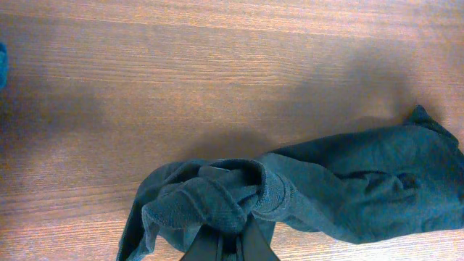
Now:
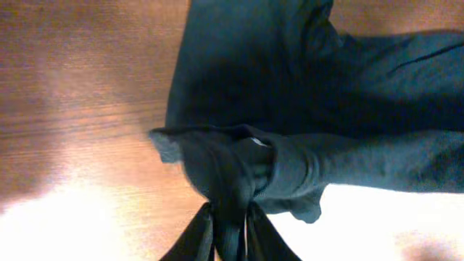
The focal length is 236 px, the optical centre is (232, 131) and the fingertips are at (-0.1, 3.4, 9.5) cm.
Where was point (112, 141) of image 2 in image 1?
[68, 221]
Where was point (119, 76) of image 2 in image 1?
[91, 165]
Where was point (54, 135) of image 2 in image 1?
[20, 214]
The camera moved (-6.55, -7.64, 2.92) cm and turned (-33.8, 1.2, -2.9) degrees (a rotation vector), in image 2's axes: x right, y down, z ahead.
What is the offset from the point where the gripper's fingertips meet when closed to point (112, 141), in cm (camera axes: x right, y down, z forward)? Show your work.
Same point in image 1: (68, 221)
Lens distortion: small
Corrected for the turn = (68, 221) rotated by (33.8, -1.2, 2.9) degrees = (65, 69)
Shift in y = 69 − 141 = -72 px
Pixels from centre = 69 − 131 = -62 px
Depth = (focal length × move down − pixels from centre × move ahead) ÷ shift = (236 × (-7.64) − (-62) × 2.92) ÷ (-72) = (-1803.04 − (-181.04)) ÷ (-72) = -1622 ÷ (-72) = 22.5 cm
Right of the camera ≈ -11.6 cm
Down from the camera ≈ 0.9 cm
Offset = (right, down, depth) − fingertips = (-11.6, 0.9, 22.5) − (-0.1, 3.4, 9.5) = (-11.5, -2.5, 13.0) cm
Between the fingers? no
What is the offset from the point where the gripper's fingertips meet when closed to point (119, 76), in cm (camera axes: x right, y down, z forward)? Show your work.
Same point in image 1: (91, 165)
Lens distortion: small
Corrected for the turn = (91, 165) rotated by (33.8, -1.2, 2.9) degrees = (70, 9)
Shift in y = 9 − 76 = -67 px
Pixels from centre = 9 − 131 = -122 px
Depth = (focal length × move down − pixels from centre × move ahead) ÷ shift = (236 × (-7.64) − (-122) × 2.92) ÷ (-67) = (-1803.04 − (-356.24)) ÷ (-67) = -1446.8 ÷ (-67) = 21.6 cm
Right of the camera = (x − centre x) × depth ÷ focal length = (119 − 232) × 21.6 ÷ 236 = -10.3 cm
Down from the camera = (y − centre y) × depth ÷ focal length = (76 − 131) × 21.6 ÷ 236 = -5.0 cm
Offset = (right, down, depth) − fingertips = (-10.3, -5.0, 21.6) − (-0.1, 3.4, 9.5) = (-10.2, -8.4, 12.1) cm
Between the fingers? no
